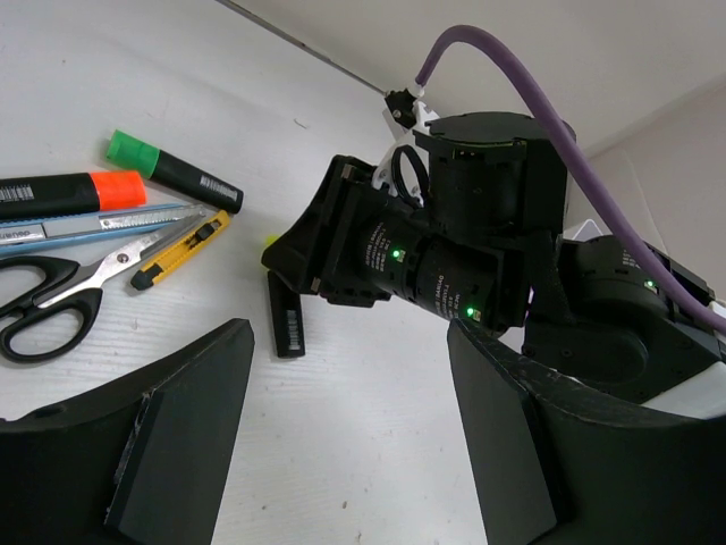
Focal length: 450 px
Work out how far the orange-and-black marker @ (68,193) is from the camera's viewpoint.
about 283 mm

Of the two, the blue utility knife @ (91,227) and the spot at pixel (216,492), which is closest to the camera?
the spot at pixel (216,492)

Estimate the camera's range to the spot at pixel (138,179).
about 316 mm

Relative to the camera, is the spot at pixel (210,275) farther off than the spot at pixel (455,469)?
no

